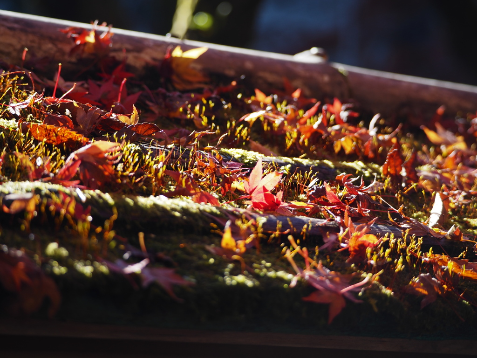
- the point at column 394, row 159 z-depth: 519 millimeters
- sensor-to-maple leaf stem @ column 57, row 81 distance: 439 millimeters
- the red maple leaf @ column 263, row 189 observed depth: 403 millimeters
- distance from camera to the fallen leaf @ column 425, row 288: 373 millimeters
